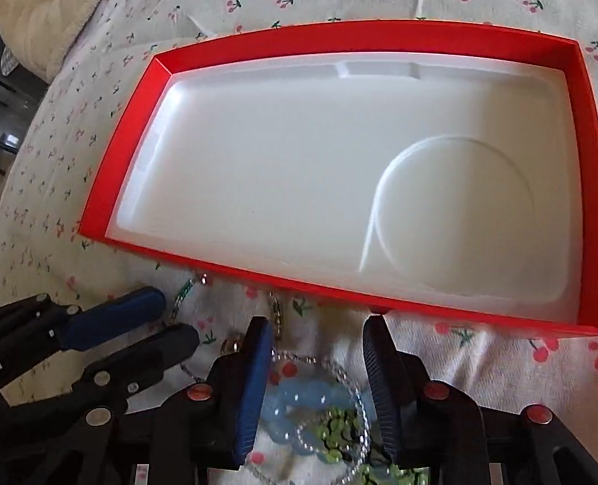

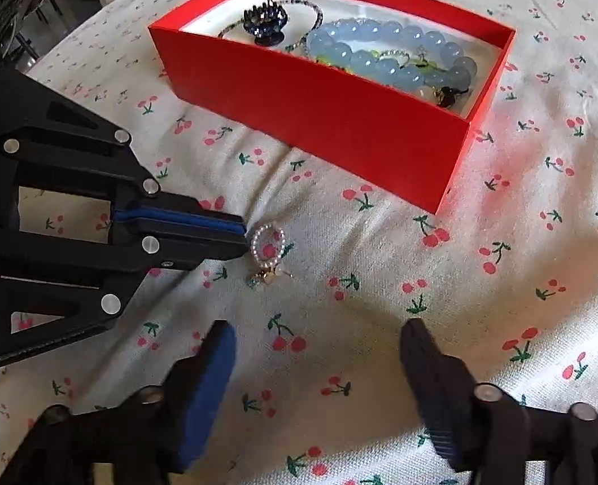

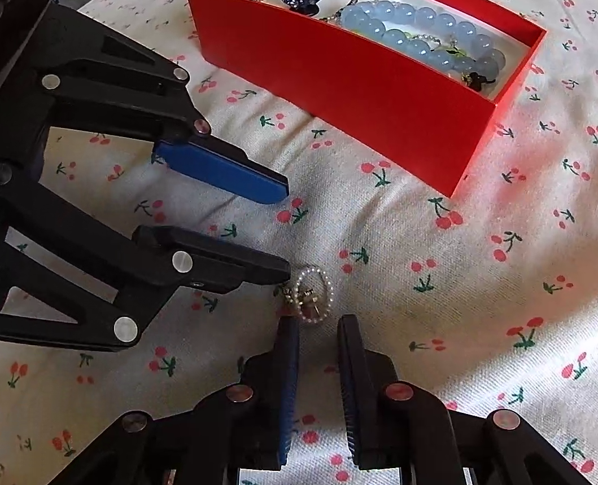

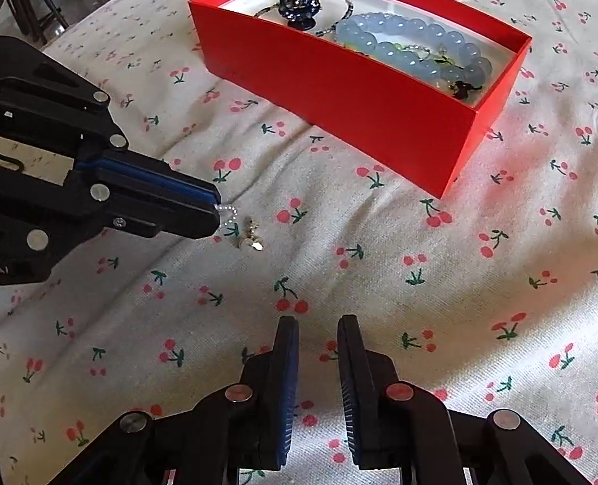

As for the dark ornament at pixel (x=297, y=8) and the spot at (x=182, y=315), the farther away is the dark ornament at pixel (x=297, y=8).
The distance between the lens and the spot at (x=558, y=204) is 5 inches.
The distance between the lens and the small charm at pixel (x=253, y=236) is 6 inches.
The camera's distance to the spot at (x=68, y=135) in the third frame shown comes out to 7 inches.
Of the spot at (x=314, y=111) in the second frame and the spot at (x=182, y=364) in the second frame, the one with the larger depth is the spot at (x=314, y=111) in the second frame.
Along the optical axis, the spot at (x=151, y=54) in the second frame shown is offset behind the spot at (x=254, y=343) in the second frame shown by 4 inches.
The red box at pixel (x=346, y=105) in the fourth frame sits 6 inches from the camera.
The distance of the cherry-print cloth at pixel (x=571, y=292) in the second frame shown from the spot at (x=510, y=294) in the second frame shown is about 1 inch.
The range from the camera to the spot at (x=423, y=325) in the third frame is 5 inches.
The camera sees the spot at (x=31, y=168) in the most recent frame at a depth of 8 inches.
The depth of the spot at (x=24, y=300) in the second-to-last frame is 5 inches.
